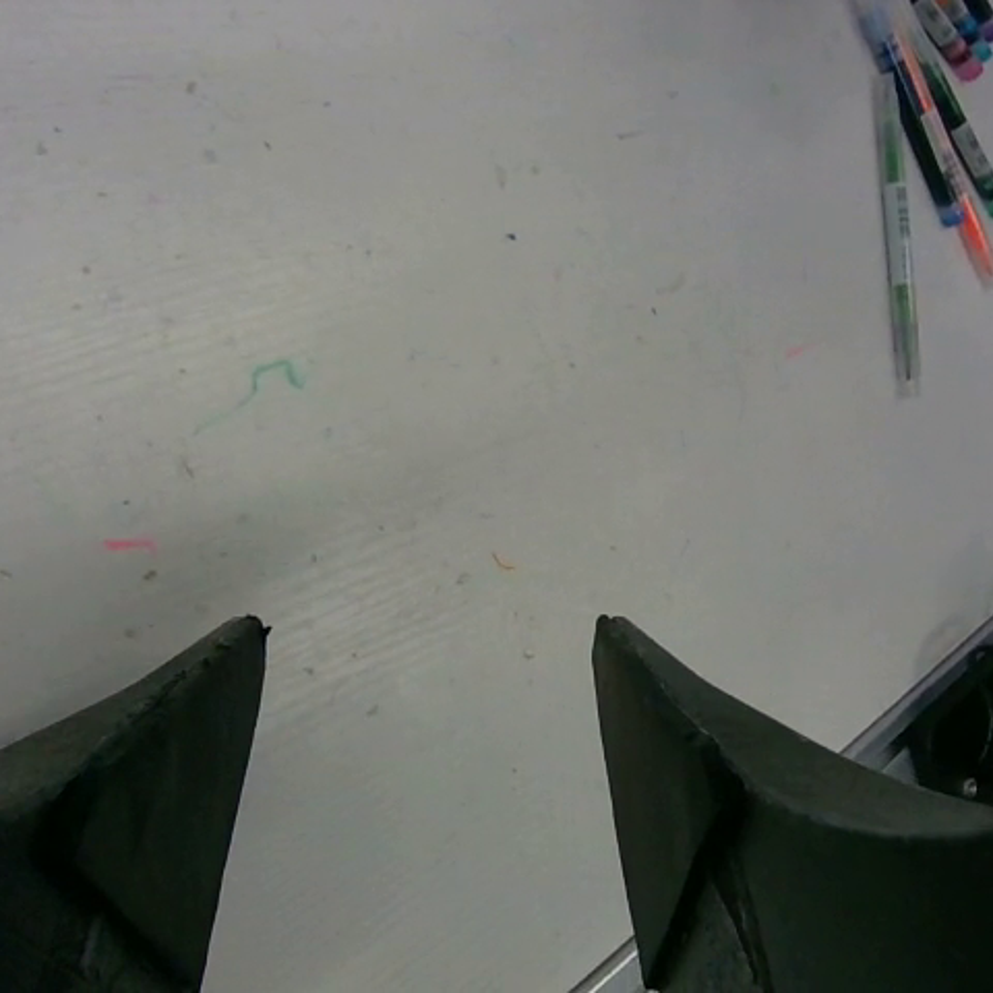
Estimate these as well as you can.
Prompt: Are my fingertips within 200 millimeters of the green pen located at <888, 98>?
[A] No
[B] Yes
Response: A

